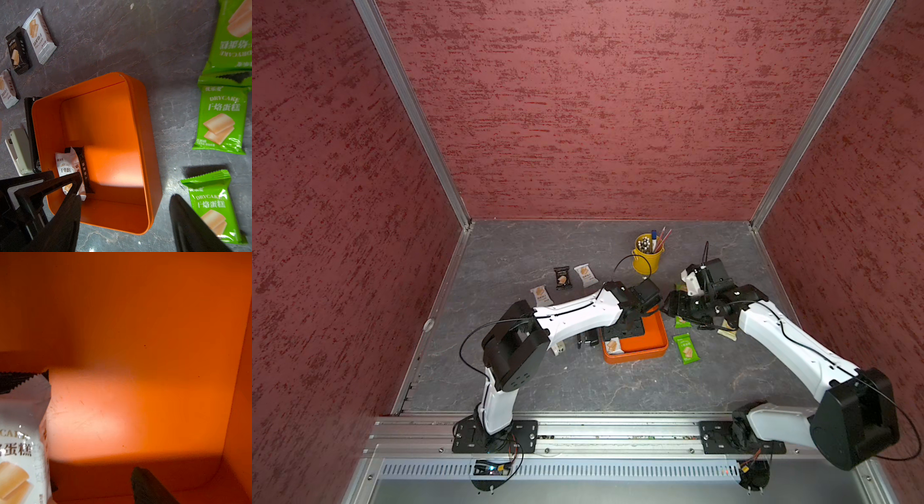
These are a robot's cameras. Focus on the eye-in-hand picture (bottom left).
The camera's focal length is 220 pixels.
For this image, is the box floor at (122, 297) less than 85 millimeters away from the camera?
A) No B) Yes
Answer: A)
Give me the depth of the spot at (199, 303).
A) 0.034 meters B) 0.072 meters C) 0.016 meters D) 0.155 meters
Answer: D)
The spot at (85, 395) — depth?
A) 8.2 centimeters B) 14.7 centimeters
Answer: B)
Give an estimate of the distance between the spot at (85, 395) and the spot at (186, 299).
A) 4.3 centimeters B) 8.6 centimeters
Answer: B)
